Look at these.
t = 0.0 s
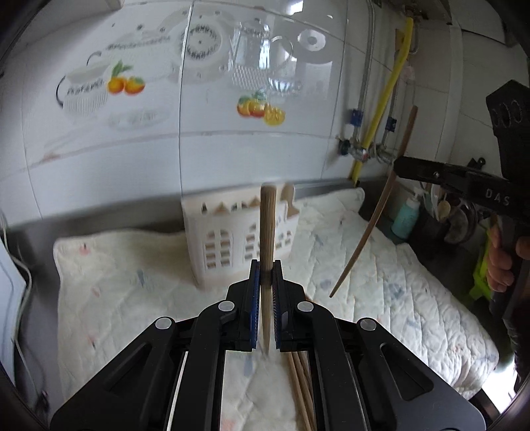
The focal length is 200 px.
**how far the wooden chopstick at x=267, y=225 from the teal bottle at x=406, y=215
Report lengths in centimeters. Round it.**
about 56 cm

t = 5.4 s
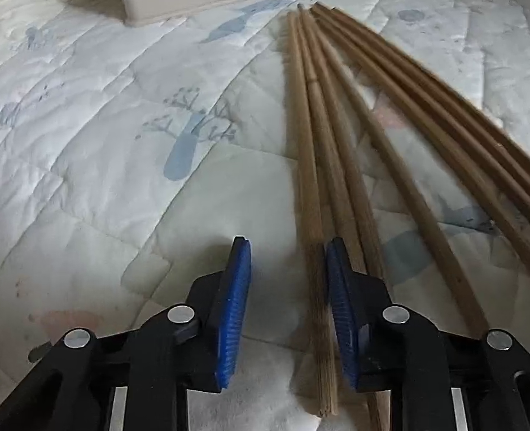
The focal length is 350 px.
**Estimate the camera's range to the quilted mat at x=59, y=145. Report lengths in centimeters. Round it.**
about 16 cm

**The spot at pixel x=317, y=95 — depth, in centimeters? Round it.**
about 17 cm

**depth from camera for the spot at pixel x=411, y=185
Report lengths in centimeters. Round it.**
about 14 cm

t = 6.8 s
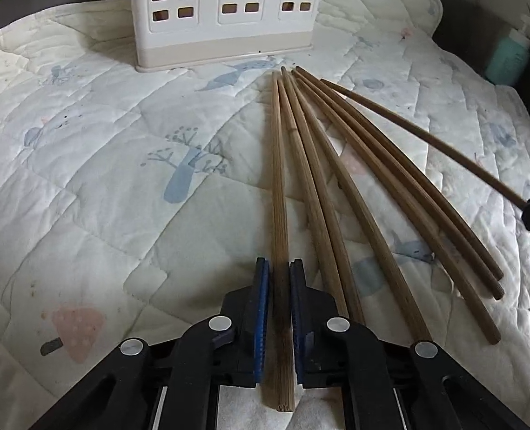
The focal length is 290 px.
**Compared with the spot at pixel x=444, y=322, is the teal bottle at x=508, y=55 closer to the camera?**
no

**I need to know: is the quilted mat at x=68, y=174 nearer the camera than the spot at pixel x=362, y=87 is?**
yes

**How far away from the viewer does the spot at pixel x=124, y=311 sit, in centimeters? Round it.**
about 11 cm

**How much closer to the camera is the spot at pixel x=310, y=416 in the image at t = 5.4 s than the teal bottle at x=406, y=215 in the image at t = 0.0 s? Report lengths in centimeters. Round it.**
39 cm

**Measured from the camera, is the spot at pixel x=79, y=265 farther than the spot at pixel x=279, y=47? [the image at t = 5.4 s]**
no

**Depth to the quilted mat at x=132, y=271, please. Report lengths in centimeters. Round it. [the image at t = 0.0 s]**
about 30 cm

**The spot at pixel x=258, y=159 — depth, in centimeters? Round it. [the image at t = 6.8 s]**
about 17 cm

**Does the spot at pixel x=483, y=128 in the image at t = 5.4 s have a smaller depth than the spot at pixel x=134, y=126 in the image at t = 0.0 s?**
yes

